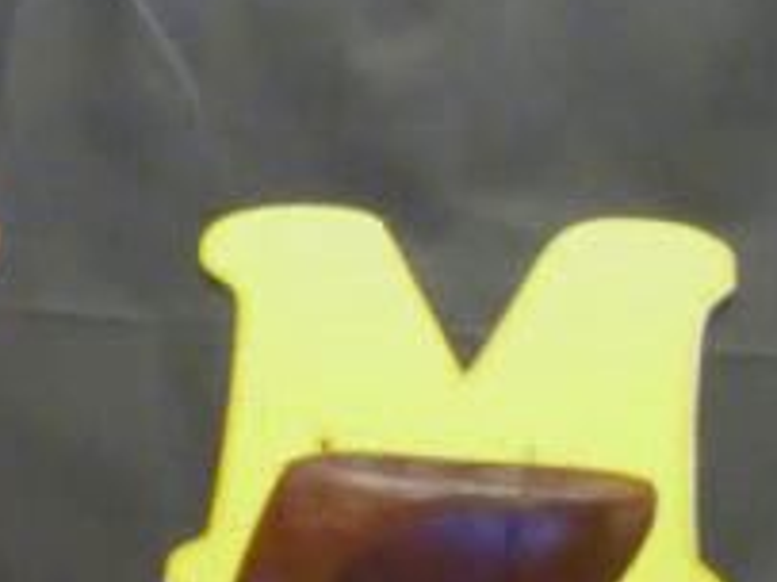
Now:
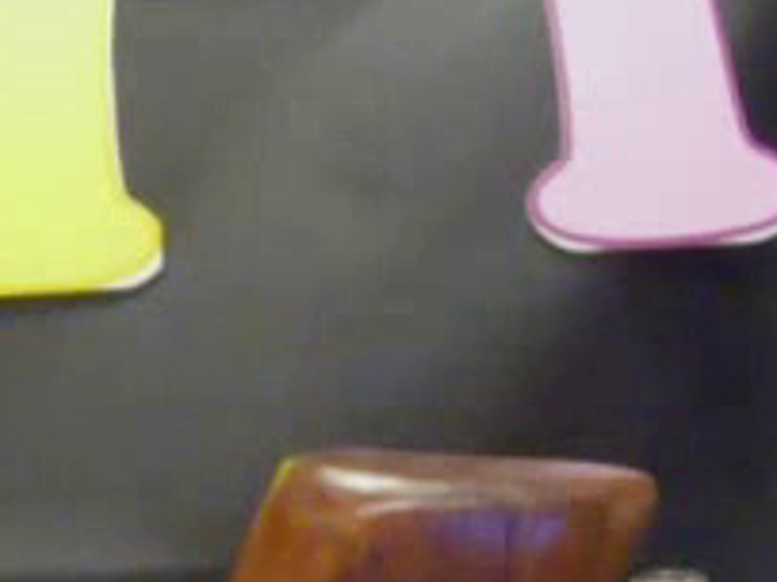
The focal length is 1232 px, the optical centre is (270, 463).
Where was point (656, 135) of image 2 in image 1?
out of view
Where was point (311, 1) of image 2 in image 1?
out of view
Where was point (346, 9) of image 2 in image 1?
out of view
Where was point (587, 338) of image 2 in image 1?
out of view
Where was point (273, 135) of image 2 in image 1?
out of view
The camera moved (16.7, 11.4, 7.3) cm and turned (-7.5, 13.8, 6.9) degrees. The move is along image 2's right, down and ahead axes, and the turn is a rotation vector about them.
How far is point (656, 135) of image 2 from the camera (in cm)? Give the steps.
In image 1: out of view, so can't triangulate
Depth ~ 65.9 cm
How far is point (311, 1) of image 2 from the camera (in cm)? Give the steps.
In image 1: out of view, so can't triangulate
Depth ~ 67.7 cm
